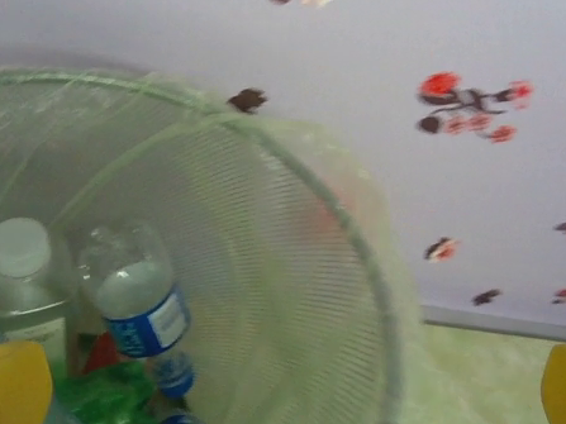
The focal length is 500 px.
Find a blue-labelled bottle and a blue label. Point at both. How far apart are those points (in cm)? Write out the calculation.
Blue-labelled bottle: pixel (124, 263), depth ≈ 34.0 cm
Blue label: pixel (146, 334), depth ≈ 34.0 cm
Gap in the image plane ≈ 5.1 cm
Depth gap = 34.0 - 34.0 = 0.0 cm
Total distance = √(gap in the image plane² + depth gap²) = √(5.1² + 0.0²) = 5.1 cm
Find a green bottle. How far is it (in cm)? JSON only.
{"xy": [109, 398], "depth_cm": 33.4}
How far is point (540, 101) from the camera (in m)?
0.46
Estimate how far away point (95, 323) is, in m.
0.39
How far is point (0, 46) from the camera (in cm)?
36.8
